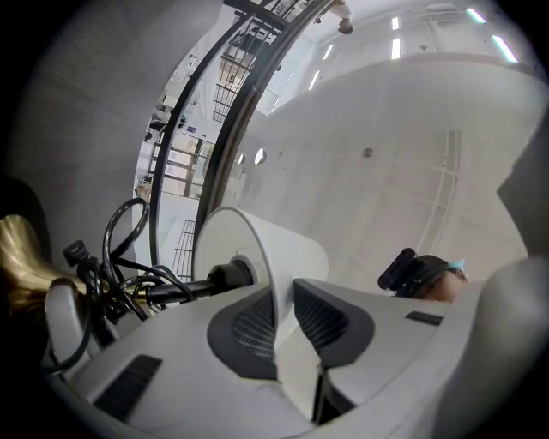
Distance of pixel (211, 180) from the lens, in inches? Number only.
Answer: 16
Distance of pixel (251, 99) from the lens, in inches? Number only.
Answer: 14
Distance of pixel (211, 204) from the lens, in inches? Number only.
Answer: 17
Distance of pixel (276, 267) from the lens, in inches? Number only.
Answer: 4
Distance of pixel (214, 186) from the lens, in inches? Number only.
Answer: 16
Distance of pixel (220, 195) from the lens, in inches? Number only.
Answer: 17
